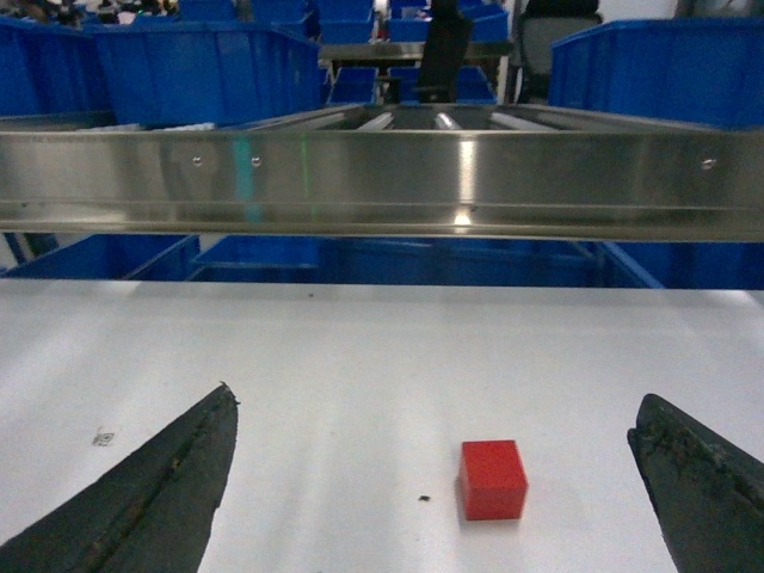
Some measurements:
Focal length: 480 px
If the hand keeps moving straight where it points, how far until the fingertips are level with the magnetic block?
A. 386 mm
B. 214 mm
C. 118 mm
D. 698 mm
C
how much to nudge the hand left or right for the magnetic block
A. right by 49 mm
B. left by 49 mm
A
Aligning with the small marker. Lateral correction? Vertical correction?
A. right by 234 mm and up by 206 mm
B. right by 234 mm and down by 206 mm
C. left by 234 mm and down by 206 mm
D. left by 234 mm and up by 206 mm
C
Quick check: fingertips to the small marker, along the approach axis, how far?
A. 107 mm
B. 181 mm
B
